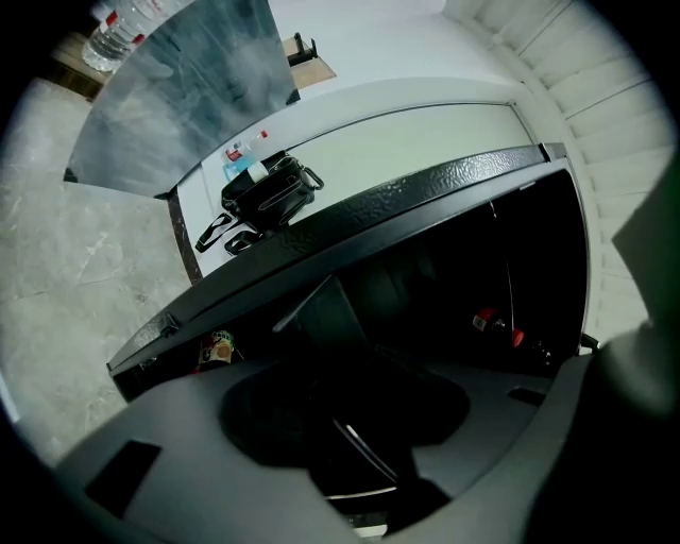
The black bag @ (271, 197) sits 20 in from the camera.
Relative to the camera, the spot at pixel (222, 279) sits at a depth of 4 in.
The distance between the lens and the spot at pixel (369, 230) is 3 in.
The estimated depth of the spot at pixel (221, 151) from the camera is 20 in.
The depth gap between the spot at pixel (381, 242) and the farther spot at pixel (209, 160) is 17 in.
Comparing how far the spot at pixel (282, 264) and the spot at pixel (215, 214) are from the camera, the nearer is the spot at pixel (282, 264).
Going straight from the spot at pixel (381, 242) to the black bag @ (271, 197) covers 22 in.
